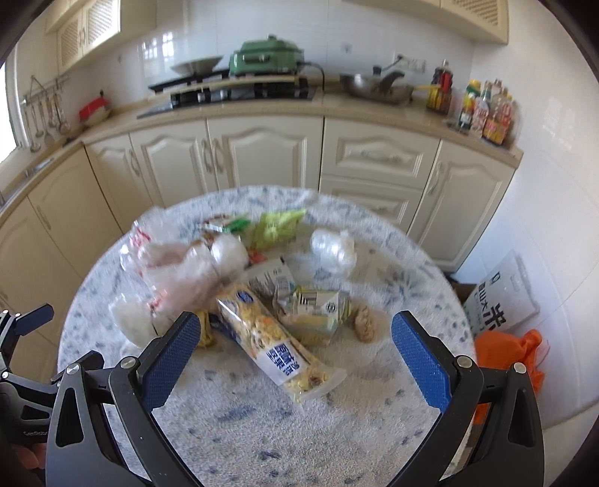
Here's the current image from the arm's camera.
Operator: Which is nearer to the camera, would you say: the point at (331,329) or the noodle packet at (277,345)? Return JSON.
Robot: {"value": "noodle packet at (277,345)"}
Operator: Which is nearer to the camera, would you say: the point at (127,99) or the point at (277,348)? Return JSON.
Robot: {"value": "point at (277,348)"}
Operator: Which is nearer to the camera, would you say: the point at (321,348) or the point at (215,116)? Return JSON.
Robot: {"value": "point at (321,348)"}
